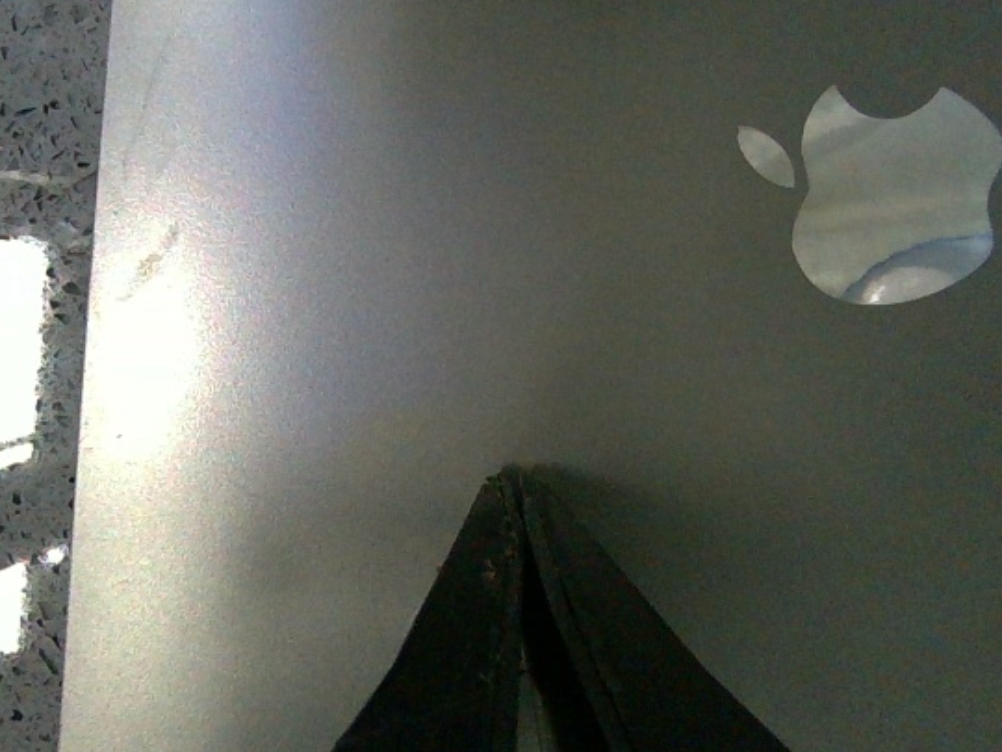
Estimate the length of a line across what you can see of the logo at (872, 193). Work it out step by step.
Actual span ≈ 2.6 cm
Edge pixels: (810, 187), (987, 205)
Span in pixels = √((987 - 810)² + (205 - 187)²) = 178 px
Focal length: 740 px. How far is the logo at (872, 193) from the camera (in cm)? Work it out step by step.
Distance from the camera = focal length · actual span / span in pixels = 740 · 2.6 / 178 = 10.8 cm
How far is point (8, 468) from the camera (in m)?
0.110
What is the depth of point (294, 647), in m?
0.104
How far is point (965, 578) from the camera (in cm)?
10.5
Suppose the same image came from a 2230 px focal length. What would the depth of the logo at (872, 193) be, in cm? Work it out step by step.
Distance from the camera = focal length · actual span / span in pixels = 2230 · 2.6 / 178 = 32.6 cm
